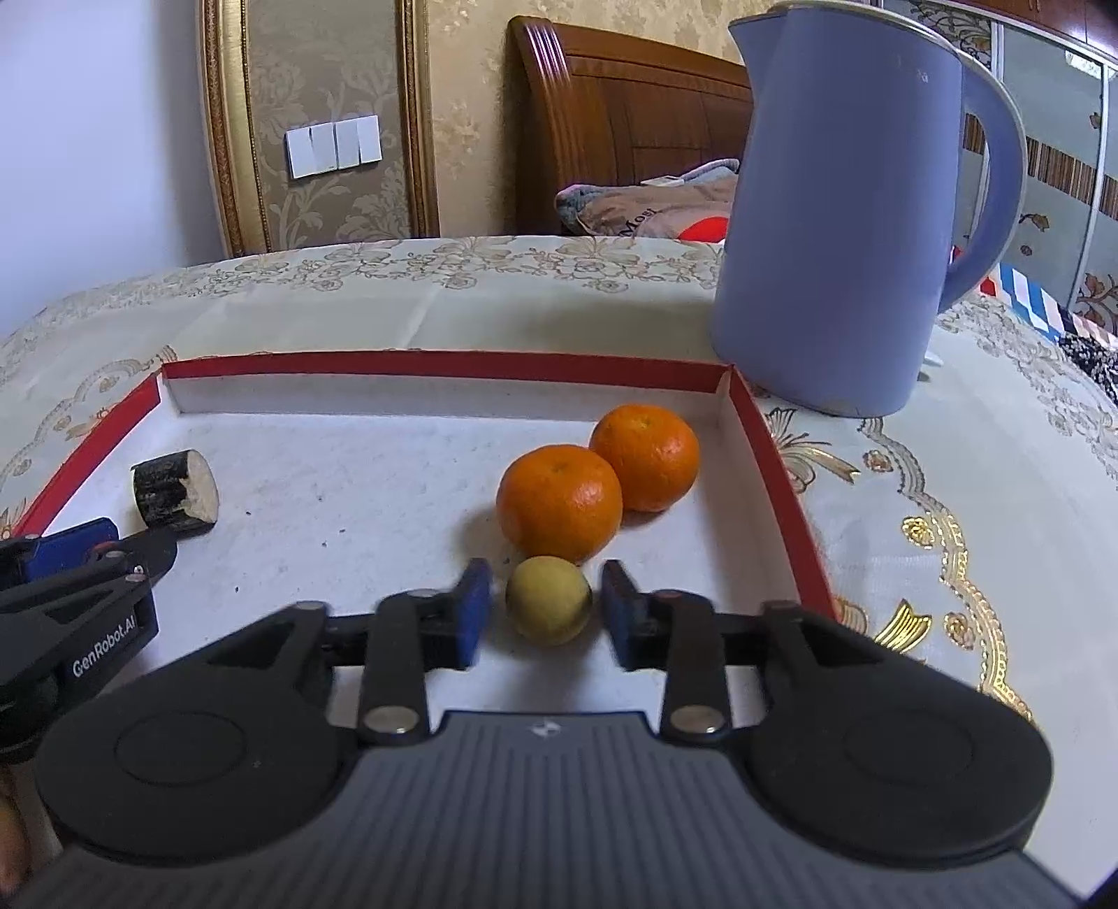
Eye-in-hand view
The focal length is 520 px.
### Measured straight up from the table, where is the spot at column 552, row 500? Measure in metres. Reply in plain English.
It's 0.035 m up.

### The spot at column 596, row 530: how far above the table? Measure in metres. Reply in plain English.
It's 0.026 m up.

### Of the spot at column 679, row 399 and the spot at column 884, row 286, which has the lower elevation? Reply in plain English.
It's the spot at column 679, row 399.

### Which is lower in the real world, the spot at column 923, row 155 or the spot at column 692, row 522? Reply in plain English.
It's the spot at column 692, row 522.

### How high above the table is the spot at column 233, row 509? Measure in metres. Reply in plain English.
Its height is 0.000 m.

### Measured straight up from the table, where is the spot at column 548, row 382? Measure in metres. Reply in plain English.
Its height is 0.022 m.

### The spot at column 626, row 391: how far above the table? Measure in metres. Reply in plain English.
It's 0.020 m up.

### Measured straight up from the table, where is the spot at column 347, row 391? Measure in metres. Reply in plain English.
Its height is 0.016 m.

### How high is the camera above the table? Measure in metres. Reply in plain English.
The camera is at 0.152 m.

